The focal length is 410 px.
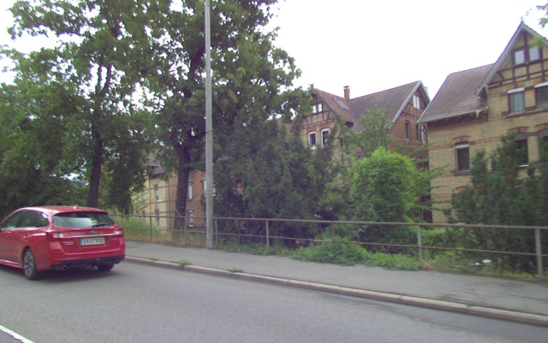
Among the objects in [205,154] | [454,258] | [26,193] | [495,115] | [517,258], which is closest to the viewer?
[517,258]

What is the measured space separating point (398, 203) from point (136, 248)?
7.80 meters

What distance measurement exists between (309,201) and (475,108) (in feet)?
64.3

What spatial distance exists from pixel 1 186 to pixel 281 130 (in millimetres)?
17920

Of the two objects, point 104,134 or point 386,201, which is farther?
point 104,134

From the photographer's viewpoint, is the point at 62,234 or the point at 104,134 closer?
the point at 62,234

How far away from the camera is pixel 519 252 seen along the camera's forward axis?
8.11 metres

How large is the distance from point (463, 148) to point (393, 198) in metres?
18.0

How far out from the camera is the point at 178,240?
13587 mm

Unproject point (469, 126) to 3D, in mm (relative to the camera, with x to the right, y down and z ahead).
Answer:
(12832, -2816, 27673)

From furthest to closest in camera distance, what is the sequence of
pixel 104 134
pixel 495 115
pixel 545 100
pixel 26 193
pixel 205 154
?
pixel 545 100 → pixel 495 115 → pixel 26 193 → pixel 104 134 → pixel 205 154

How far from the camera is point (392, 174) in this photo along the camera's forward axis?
12.5 meters

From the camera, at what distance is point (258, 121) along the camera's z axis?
45.5ft

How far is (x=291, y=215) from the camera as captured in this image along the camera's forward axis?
11358 mm

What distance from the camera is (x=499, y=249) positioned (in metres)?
7.84

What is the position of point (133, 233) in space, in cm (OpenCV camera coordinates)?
(-281, 120, 808)

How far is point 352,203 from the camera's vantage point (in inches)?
504

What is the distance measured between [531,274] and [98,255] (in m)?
7.71

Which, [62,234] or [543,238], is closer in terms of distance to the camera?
[62,234]

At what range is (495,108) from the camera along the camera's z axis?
2655cm

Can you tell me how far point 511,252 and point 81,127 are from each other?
1682 cm

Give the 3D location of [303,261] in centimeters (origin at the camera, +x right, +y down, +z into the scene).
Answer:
(67, 200, 928)

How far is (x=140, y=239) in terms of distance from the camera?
8279 mm
